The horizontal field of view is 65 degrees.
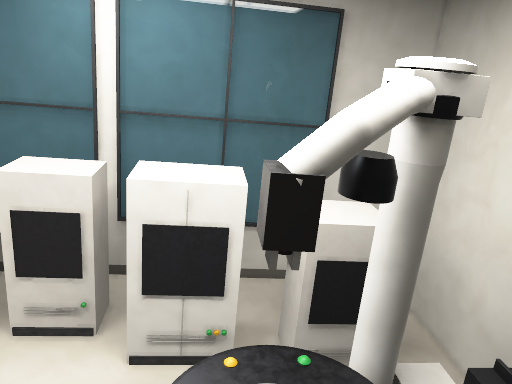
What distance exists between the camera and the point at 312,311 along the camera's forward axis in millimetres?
3072

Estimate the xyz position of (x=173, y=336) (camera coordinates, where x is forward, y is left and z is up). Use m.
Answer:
(3.220, 0.658, -1.152)

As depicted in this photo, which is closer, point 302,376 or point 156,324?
point 302,376

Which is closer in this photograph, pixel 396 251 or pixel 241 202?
pixel 396 251

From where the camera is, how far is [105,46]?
383.7 centimetres

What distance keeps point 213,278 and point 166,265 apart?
14.49 inches

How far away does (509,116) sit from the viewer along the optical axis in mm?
3138

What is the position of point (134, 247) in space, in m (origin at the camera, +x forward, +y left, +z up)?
(2.955, 0.889, -0.406)

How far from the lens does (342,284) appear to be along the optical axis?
3.029 meters

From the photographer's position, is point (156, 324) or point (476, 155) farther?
point (476, 155)

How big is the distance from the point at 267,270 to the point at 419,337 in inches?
68.56

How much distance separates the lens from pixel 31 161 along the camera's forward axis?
11.008 ft

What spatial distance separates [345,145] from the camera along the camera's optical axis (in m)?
1.451

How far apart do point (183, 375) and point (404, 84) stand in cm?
166.9

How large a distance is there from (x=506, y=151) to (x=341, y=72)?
1733mm

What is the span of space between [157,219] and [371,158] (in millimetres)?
1772

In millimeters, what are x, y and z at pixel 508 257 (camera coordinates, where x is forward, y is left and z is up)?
(3070, -1919, -498)

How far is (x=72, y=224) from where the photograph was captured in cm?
319.7

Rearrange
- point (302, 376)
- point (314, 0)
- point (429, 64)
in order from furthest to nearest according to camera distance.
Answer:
1. point (314, 0)
2. point (302, 376)
3. point (429, 64)

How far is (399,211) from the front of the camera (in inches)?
78.48

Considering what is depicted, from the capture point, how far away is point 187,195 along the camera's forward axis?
287.2cm

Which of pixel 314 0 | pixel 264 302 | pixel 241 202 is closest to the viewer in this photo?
pixel 241 202

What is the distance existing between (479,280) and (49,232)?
3.528m
